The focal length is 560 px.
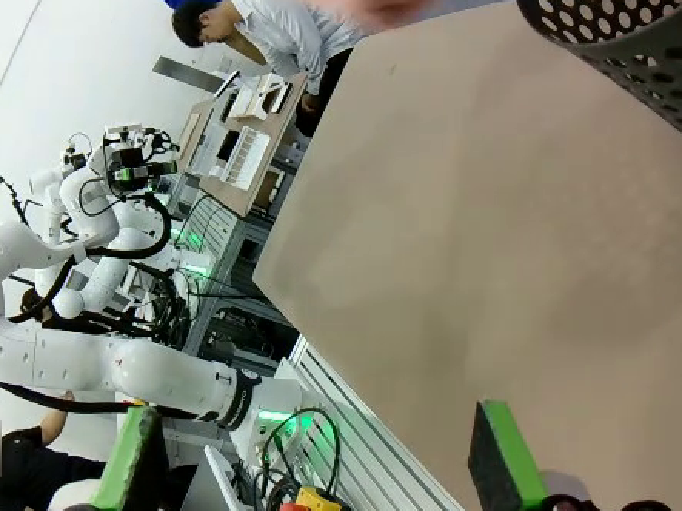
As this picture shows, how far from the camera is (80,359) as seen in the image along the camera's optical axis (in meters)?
0.92

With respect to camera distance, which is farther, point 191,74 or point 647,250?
point 191,74

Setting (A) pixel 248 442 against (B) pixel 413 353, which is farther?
(A) pixel 248 442

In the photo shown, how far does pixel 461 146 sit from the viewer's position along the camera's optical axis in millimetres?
721

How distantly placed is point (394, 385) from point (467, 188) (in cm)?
25.6

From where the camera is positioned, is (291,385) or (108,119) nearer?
(291,385)

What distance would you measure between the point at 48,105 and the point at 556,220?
151.08 inches

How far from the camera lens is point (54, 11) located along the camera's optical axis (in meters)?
3.25

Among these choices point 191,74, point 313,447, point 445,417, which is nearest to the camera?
point 445,417

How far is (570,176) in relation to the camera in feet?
1.76

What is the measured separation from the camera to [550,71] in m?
0.61

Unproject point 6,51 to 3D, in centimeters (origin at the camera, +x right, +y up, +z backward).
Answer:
(-229.1, 144.3, -321.3)

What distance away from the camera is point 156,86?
3685 mm

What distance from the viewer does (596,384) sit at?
1.400ft

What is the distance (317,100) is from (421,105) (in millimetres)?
1566

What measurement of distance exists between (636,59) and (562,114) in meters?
0.33

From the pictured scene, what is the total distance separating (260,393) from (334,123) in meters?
0.57

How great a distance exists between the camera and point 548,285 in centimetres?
51.4

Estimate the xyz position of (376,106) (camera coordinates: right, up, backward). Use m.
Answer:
(0.067, 0.271, -0.997)

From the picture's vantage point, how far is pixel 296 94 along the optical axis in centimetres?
204.3

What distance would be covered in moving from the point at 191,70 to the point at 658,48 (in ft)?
10.35

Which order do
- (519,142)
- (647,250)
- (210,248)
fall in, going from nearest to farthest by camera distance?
(647,250) < (519,142) < (210,248)

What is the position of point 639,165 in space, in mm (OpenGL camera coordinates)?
(277, 83, -462)
